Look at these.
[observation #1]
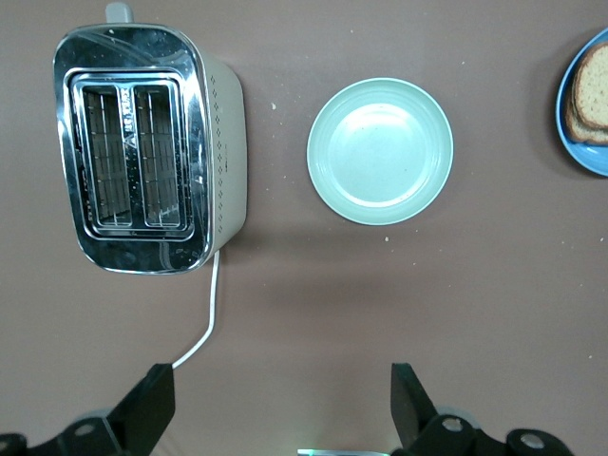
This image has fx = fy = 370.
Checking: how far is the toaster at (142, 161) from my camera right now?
14.7 inches

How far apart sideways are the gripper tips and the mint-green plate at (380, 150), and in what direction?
4.5 inches right

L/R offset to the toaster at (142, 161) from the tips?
6.2 inches left

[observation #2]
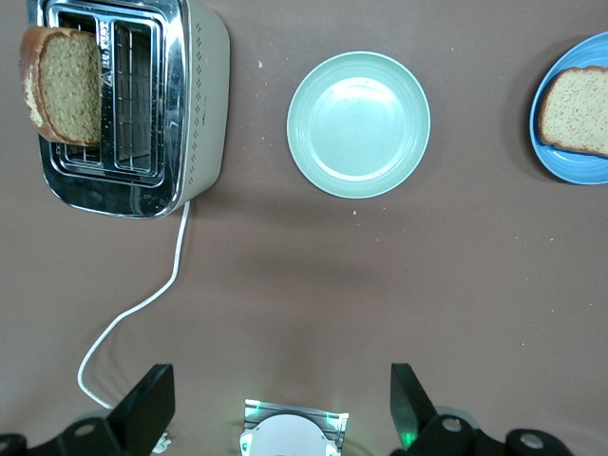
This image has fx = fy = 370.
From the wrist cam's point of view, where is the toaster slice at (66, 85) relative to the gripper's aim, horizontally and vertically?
8.4 inches left, 7.2 inches up

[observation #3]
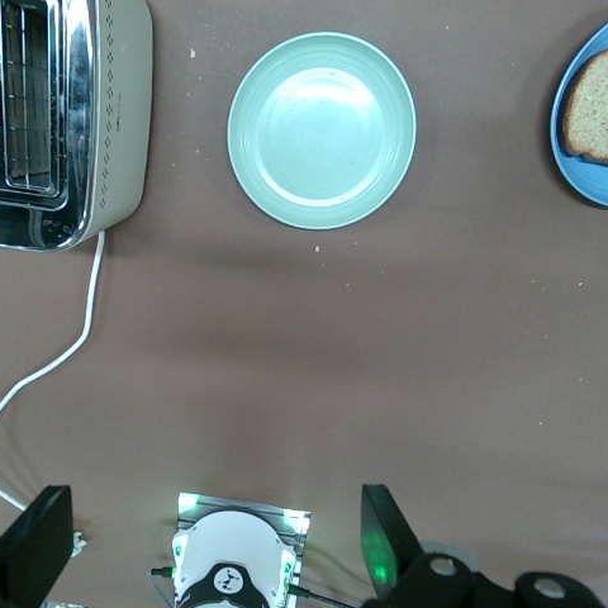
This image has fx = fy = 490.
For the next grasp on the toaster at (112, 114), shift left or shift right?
left

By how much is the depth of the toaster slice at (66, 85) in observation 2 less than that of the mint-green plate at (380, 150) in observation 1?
7.2 inches

